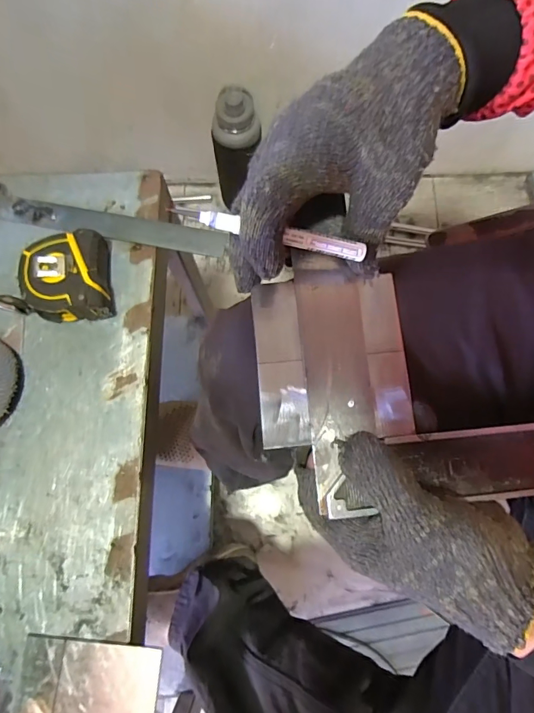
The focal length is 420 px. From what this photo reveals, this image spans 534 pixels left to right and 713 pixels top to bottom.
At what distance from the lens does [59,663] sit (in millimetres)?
300

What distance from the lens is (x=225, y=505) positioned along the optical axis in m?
0.84

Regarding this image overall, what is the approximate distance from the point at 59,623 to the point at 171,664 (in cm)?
45.1

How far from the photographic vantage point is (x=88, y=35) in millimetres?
671

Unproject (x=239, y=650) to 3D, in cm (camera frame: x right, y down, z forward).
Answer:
(-3.5, 37.2, 53.2)

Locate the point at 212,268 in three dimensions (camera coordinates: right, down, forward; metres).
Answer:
(-0.126, -0.206, 0.976)

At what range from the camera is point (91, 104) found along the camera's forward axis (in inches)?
30.90

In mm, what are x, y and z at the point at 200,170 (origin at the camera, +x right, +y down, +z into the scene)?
(-155, -435, 980)

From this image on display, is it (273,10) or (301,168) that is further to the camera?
(273,10)

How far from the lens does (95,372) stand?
0.35m

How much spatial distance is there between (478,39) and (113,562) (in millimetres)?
416

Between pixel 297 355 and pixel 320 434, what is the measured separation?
0.177ft

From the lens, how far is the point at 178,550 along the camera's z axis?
693 millimetres

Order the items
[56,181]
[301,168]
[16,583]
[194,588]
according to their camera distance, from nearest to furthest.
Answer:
[301,168] → [16,583] → [56,181] → [194,588]

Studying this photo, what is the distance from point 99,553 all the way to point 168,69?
77.6 centimetres

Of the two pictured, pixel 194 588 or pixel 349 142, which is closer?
pixel 349 142

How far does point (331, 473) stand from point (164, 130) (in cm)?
83.7

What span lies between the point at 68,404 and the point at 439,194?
969mm

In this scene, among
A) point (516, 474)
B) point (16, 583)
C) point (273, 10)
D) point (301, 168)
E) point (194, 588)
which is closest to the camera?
point (301, 168)

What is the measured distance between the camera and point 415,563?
227 mm

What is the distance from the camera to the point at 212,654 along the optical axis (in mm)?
537

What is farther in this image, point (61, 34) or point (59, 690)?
point (61, 34)

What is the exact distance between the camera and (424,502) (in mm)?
232
